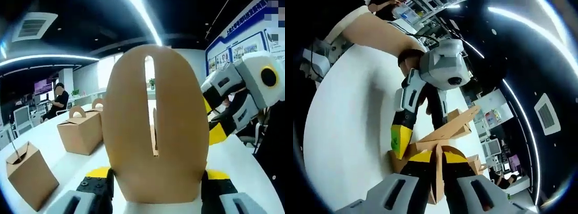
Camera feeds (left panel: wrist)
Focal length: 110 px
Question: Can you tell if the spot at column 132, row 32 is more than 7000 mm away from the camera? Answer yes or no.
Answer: No.

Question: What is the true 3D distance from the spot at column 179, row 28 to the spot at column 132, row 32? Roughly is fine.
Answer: Somewhere around 150 cm.

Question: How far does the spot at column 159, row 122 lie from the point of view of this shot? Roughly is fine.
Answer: I'd say 8 cm.

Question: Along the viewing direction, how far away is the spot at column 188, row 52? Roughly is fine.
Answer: Estimated at 387 cm.

